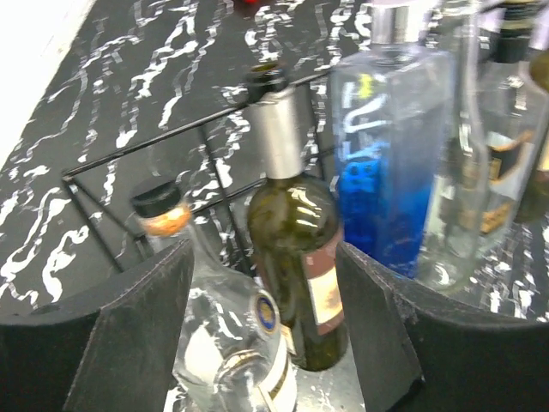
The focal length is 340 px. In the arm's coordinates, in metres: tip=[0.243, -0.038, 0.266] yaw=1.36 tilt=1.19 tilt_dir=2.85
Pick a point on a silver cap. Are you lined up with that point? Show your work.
Silver cap: at (397, 19)
Going straight down, the gripper lands at: (236, 275)
Offset right in the image ≈ 0.074 m
Offset up in the image ≈ 0.135 m
Image right, in the arm's axes = (cos(yaw), sin(yaw)) = (cos(1.36), sin(1.36)) = (0.209, 0.978)
Image up, in the arm's axes = (-sin(yaw), cos(yaw)) = (-0.978, 0.209)
Move = offset right × image right + offset up × image up = 0.074 × (0.209, 0.978) + 0.135 × (-0.978, 0.209) = (-0.117, 0.101) m
Target = tip + move = (0.243, -0.038) + (-0.117, 0.101) = (0.126, 0.063) m
Length of the move = √((-0.117)² + 0.101²) = 0.155 m
Lined up (within 0.02 m)? 0.155 ≥ 0.02, so no
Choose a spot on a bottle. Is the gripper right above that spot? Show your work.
Bottle: at (294, 225)
Going straight down, the gripper lands at: (236, 275)
Offset right in the image ≈ 0.036 m
Offset up in the image ≈ 0.032 m
Image right, in the arm's axes = (cos(yaw), sin(yaw)) = (cos(1.36), sin(1.36)) = (0.209, 0.978)
Image up, in the arm's axes = (-sin(yaw), cos(yaw)) = (-0.978, 0.209)
Move = offset right × image right + offset up × image up = 0.036 × (0.209, 0.978) + 0.032 × (-0.978, 0.209) = (-0.024, 0.042) m
Target = tip + move = (0.243, -0.038) + (-0.024, 0.042) = (0.219, 0.004) m
Length of the move = √((-0.024)² + 0.042²) = 0.048 m
Lined up (within 0.02 m)? 0.048 ≥ 0.02, so no
